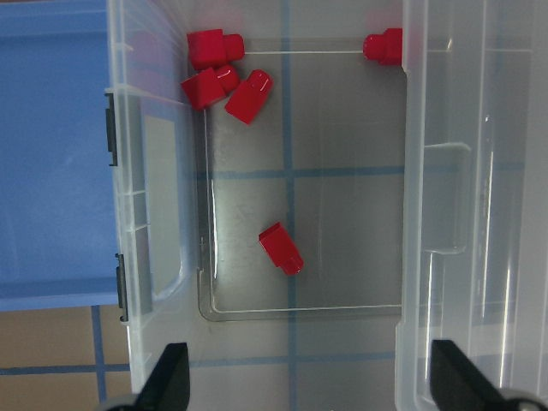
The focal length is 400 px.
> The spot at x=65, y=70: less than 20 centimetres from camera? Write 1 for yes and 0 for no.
0
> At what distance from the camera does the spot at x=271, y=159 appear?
46.0 centimetres.
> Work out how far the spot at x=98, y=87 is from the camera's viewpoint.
44.3 centimetres.
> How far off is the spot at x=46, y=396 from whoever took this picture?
49.7 centimetres.
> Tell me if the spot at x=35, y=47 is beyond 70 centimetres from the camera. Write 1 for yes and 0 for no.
0
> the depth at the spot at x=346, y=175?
46.6 centimetres.
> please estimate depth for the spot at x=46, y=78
44.0 centimetres.
